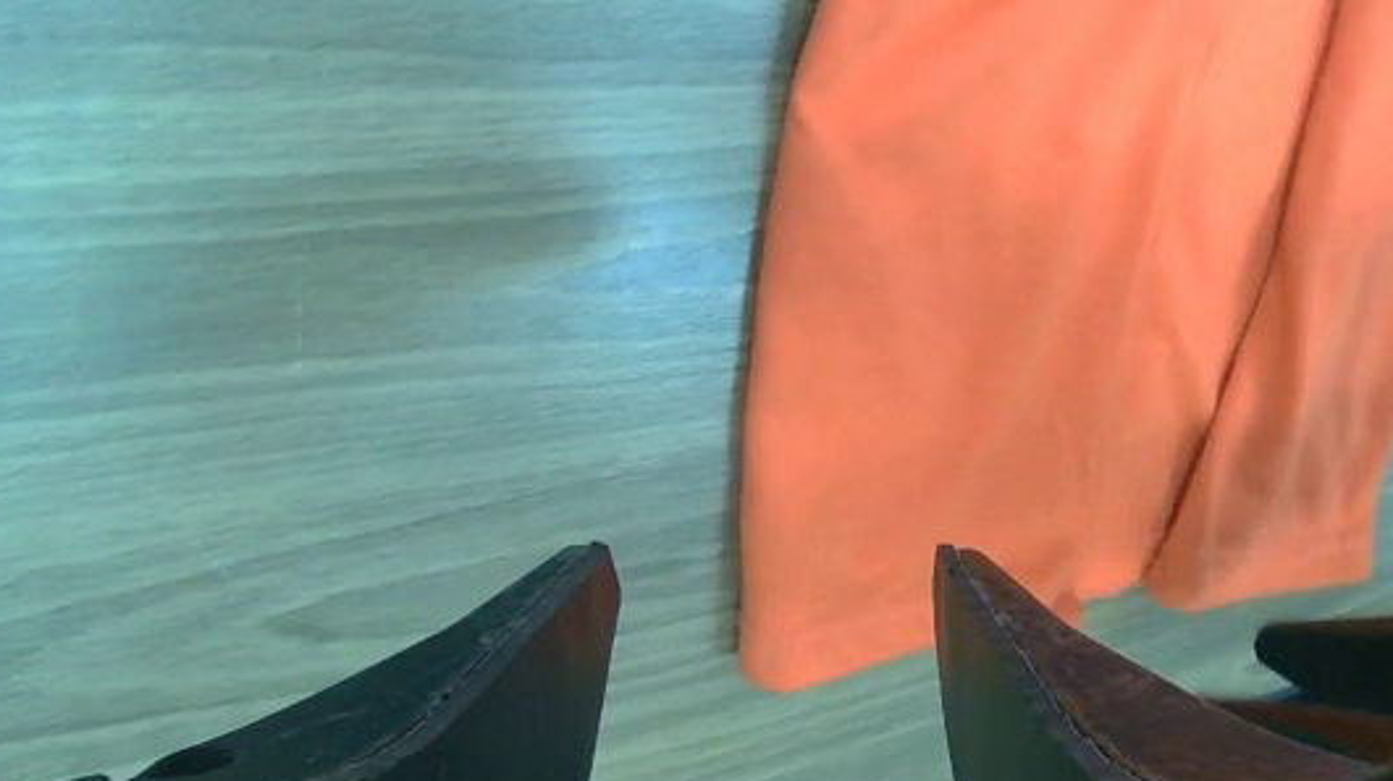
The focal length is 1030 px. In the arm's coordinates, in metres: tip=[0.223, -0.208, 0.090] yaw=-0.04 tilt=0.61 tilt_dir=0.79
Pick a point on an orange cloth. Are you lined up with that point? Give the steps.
Orange cloth: pixel (1158, 87)
Going straight down, the gripper lands at: (620, 381)
Error right in the image ≈ 0.134 m
Error up in the image ≈ 0.051 m
Image right, in the arm's axes = (cos(yaw), sin(yaw)) = (cos(-0.04), sin(-0.04)) = (0.999, -0.040)
Image up, in the arm's axes = (-sin(yaw), cos(yaw)) = (0.040, 0.999)
Move = error right × image right + error up × image up = 0.134 × (0.999, -0.040) + 0.051 × (0.040, 0.999) = (0.136, 0.046) m
Target = tip + move = (0.223, -0.208) + (0.136, 0.046) = (0.359, -0.162) m
Length of the move = √(0.136² + 0.046²) = 0.144 m
Lined up (within 0.02 m)? 0.144 ≥ 0.02, so no
